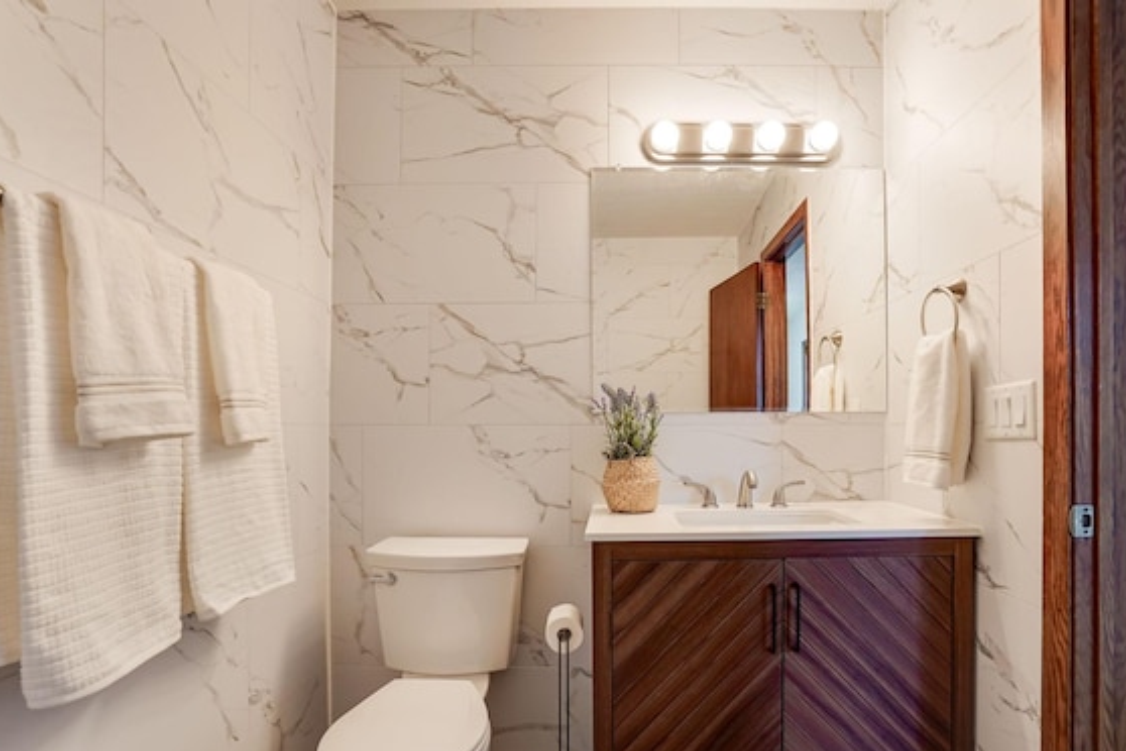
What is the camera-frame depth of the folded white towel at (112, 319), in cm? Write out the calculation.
Edge pixels: (76, 198), (106, 444)
Real size across the line of sight ≈ 36.9 cm
Apparent size = √((106 − 76)² + (444 − 198)²) = 248 px
Focal length ≈ 610 px
Depth = focal length × real size ÷ apparent size = 610 × 36.9 ÷ 248 = 90.8 cm
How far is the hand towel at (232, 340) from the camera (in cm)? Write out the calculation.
Edge pixels: (227, 266), (253, 443)
Real size across the line of sight ≈ 34.8 cm
Apparent size = √((253 − 227)² + (443 − 266)²) = 179 px
Depth = focal length × real size ÷ apparent size = 610 × 34.8 ÷ 179 = 118.6 cm
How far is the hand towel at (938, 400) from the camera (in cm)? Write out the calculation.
Edge pixels: (943, 330), (935, 489)
Real size across the line of sight ≈ 37.2 cm
Apparent size = √((943 − 935)² + (489 − 330)²) = 159 px
Depth = focal length × real size ÷ apparent size = 610 × 37.2 ÷ 159 = 142.7 cm
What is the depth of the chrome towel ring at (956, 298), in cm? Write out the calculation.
Edge pixels: (955, 281), (955, 330)
Real size across the line of sight ≈ 12.0 cm
Apparent size = 330 − 281 = 49 px
Depth = focal length × real size ÷ apparent size = 610 × 12.0 ÷ 49 = 149.4 cm
